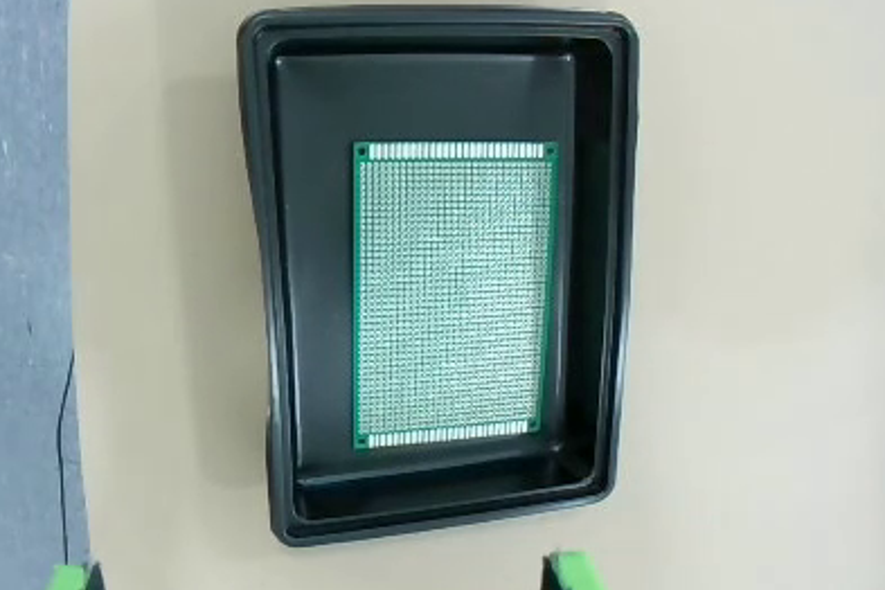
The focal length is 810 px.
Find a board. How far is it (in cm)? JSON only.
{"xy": [453, 296], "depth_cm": 30.7}
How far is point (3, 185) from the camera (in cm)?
105.7
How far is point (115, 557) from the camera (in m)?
0.316
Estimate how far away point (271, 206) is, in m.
0.255
